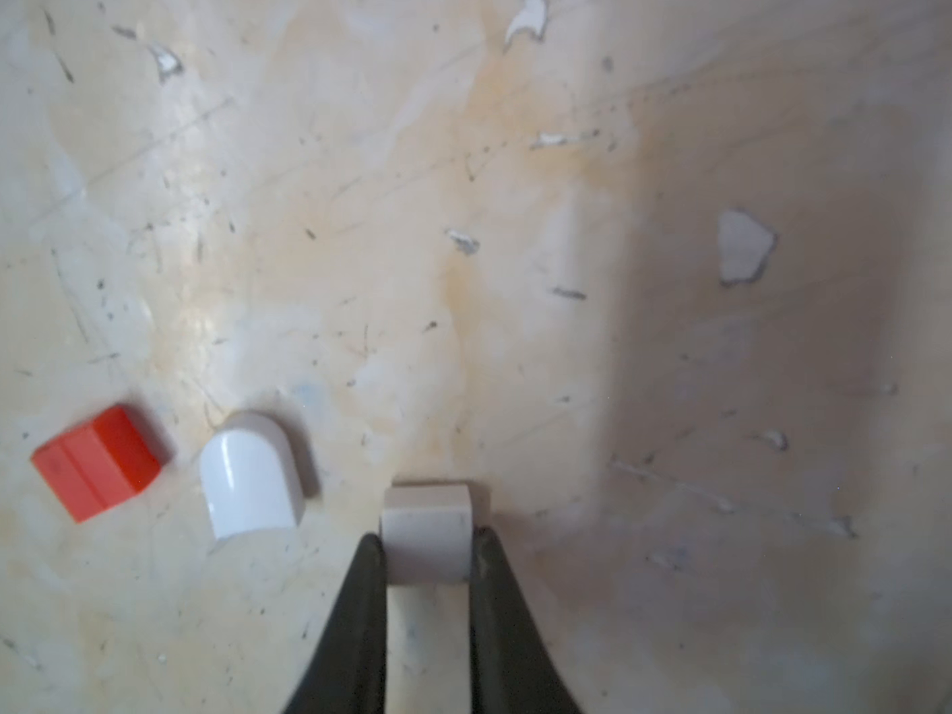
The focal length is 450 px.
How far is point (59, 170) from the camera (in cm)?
8.2
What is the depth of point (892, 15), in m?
0.076
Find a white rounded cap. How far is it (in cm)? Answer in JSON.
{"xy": [246, 461], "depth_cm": 8.8}
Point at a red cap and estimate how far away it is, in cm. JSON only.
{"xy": [98, 464], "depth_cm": 8.8}
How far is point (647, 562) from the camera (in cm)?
10.2
